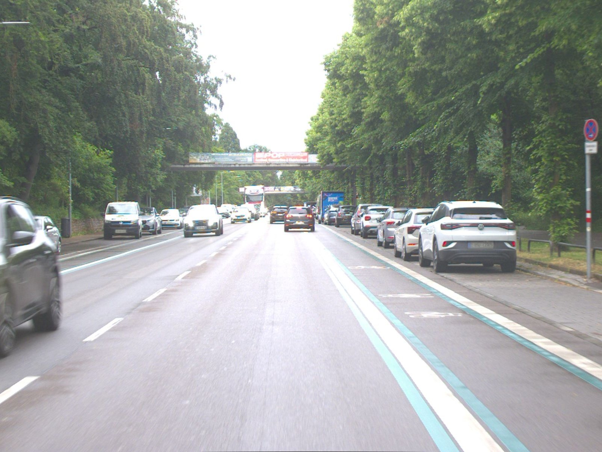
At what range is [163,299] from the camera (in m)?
20.7

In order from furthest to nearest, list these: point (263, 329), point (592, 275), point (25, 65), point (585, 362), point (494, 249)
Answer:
point (25, 65) → point (494, 249) → point (592, 275) → point (263, 329) → point (585, 362)

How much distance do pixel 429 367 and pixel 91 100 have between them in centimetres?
4990

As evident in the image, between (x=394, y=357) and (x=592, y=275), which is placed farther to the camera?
(x=592, y=275)

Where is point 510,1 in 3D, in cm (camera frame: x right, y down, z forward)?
(511, -544, 3142)

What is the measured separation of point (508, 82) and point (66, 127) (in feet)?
84.6

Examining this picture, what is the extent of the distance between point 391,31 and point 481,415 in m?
35.2

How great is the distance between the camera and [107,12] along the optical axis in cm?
5739

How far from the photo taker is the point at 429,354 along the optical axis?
13195 mm

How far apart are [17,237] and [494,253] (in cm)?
1497

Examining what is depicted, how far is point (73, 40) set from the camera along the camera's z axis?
54.8 meters

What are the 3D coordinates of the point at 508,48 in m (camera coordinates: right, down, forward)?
(5.52, -4.68, 34.31)

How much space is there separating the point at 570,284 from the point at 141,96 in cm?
4050

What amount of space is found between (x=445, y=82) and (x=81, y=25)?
64.4 feet

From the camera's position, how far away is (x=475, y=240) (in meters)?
28.5

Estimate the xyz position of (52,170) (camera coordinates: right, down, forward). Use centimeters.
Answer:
(-1245, -278, 6457)

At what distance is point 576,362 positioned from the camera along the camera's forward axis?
494 inches

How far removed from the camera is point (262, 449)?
8.01 metres

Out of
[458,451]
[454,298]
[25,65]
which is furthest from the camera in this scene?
[25,65]

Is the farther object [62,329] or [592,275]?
[592,275]

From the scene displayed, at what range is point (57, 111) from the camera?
5589 centimetres

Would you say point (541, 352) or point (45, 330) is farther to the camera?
point (45, 330)

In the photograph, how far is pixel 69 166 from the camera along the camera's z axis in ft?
218
